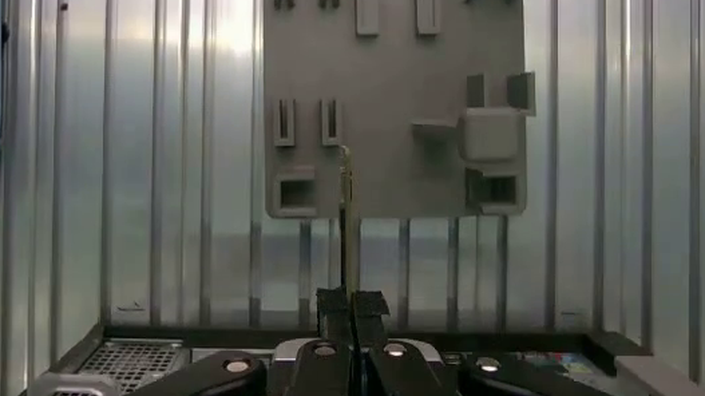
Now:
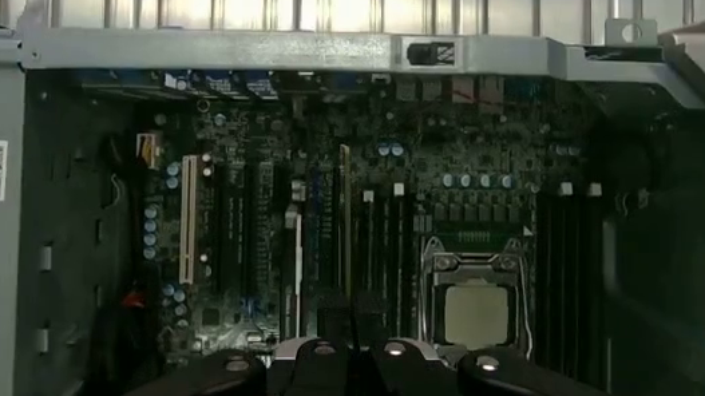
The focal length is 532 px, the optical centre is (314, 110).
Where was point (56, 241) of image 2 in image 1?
out of view
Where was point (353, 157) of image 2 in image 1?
out of view
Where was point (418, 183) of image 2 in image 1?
out of view
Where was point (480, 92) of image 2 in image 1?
hidden
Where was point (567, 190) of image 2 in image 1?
out of view
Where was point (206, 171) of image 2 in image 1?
out of view
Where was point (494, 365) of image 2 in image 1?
on the gripper
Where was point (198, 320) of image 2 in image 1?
out of view
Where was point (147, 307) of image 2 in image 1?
out of view
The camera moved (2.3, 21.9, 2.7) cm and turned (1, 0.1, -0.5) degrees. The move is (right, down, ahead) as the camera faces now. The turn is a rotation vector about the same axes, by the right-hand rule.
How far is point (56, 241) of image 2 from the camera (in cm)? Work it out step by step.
In image 1: out of view, so can't triangulate
Depth ≈ 25.8 cm
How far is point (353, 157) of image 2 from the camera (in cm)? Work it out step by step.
In image 1: out of view, so can't triangulate
Depth ≈ 37.3 cm
